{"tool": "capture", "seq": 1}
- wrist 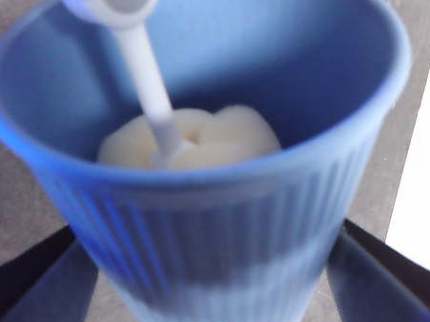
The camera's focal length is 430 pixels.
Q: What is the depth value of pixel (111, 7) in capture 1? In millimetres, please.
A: 80 millimeters
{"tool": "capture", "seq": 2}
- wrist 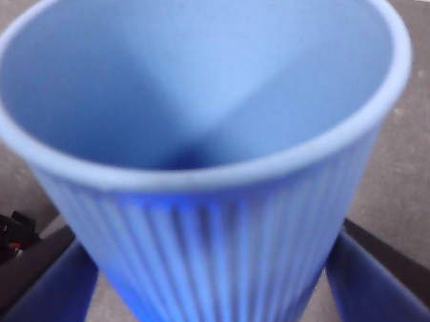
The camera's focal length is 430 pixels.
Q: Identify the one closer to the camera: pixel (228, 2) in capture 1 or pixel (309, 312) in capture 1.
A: pixel (228, 2) in capture 1
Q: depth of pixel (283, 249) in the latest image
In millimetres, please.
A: 77 millimeters
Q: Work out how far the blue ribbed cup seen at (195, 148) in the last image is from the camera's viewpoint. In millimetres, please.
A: 143 millimeters
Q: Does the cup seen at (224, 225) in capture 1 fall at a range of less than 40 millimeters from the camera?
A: no
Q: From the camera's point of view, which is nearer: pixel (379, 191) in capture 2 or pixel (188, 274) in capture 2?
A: pixel (188, 274) in capture 2
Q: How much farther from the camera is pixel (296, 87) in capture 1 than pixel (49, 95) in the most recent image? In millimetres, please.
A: 23 millimeters
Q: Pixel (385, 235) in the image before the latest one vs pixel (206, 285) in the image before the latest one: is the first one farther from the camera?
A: yes
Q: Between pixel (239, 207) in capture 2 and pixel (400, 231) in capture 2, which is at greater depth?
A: pixel (400, 231) in capture 2
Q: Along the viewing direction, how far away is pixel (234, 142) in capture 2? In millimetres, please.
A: 141 millimeters
